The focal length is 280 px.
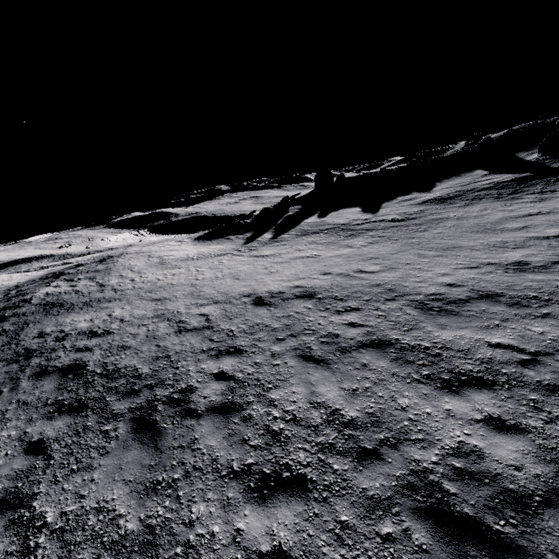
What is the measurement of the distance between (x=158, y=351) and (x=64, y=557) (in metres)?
5.12

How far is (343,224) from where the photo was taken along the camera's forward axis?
2489 centimetres

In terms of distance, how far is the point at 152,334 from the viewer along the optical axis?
10.0 meters

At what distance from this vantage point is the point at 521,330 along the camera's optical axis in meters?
6.86

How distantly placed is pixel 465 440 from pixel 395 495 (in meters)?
1.57

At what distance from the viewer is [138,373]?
26.0 feet

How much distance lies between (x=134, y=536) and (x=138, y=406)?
2.89 metres

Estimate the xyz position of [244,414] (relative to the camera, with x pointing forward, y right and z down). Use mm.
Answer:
(5984, -757, 2889)

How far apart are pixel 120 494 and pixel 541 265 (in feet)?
45.0

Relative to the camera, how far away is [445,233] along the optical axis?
52.3ft

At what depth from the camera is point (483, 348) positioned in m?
6.53

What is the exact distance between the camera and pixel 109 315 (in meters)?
12.4

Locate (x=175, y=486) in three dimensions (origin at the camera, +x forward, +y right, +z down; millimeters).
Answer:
(4812, -1782, 3557)

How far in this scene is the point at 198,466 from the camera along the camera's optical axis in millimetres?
5066

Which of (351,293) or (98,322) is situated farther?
(98,322)

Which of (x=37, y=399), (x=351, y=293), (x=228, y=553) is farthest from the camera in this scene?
(x=351, y=293)

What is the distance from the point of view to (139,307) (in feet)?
41.9

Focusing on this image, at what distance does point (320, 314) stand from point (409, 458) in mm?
5206

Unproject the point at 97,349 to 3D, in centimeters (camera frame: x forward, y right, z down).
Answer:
(954, -622, 240)

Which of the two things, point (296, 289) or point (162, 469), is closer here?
point (162, 469)

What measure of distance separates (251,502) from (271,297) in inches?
302

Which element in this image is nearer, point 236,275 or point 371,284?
point 371,284

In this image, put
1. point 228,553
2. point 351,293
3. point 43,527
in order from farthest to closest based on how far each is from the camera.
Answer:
1. point 351,293
2. point 43,527
3. point 228,553
